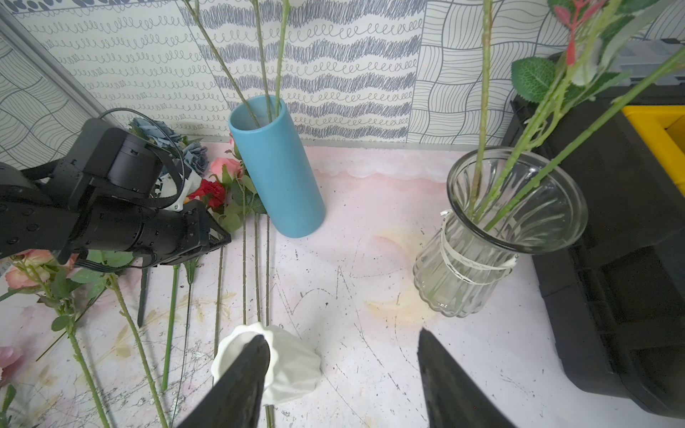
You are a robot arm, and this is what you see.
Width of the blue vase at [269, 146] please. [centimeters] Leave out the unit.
7.8

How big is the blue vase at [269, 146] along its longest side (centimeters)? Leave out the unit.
21.3

